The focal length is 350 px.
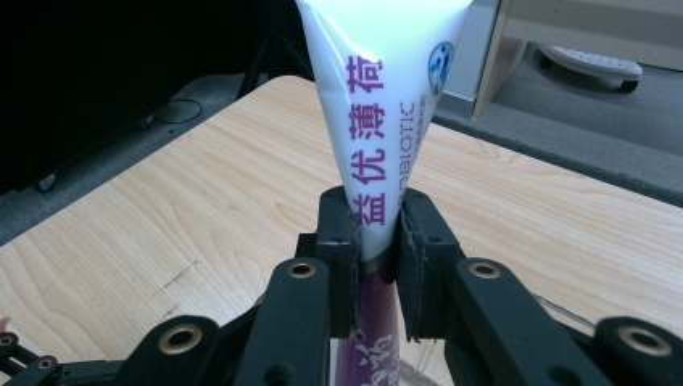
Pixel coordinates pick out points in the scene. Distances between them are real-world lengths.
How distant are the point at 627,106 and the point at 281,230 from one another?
5.339 ft

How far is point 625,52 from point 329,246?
4.200ft

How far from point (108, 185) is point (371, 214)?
0.338 meters

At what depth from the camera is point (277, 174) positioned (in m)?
0.332

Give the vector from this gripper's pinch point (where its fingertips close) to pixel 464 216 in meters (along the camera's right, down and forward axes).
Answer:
(0.093, 0.013, 0.175)

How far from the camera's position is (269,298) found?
0.202ft

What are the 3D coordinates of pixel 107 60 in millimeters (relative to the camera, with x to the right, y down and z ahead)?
(-779, -442, 1157)

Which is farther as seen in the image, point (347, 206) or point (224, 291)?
point (224, 291)

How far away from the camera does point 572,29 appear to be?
1019 millimetres

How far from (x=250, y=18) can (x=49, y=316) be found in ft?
4.383

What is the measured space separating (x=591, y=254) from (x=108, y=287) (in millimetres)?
359

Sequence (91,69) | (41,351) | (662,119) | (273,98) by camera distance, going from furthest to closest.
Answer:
(662,119) → (91,69) → (273,98) → (41,351)

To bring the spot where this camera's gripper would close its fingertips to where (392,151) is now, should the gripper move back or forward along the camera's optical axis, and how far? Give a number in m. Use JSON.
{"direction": "back", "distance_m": 0.034}

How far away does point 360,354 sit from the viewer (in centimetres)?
9.7

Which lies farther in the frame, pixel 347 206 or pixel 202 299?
pixel 202 299

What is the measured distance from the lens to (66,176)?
1.267m

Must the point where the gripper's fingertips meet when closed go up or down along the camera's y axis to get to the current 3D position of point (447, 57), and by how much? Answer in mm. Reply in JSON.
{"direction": "up", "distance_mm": 35}

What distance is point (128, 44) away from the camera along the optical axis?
3.879 ft

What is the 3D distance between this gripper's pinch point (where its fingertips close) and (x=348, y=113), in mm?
44

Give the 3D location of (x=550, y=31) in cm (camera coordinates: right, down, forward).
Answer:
(63.4, -49.0, 105.2)

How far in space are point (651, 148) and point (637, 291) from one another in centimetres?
130.4

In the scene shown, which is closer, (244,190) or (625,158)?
(244,190)

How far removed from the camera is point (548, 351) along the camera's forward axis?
50 millimetres

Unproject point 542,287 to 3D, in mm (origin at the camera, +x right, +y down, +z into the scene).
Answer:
(140, 66, 242)

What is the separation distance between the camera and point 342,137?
3.12 inches

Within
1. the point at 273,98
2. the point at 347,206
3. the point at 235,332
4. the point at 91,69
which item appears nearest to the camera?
the point at 235,332

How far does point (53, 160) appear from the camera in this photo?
3.876ft
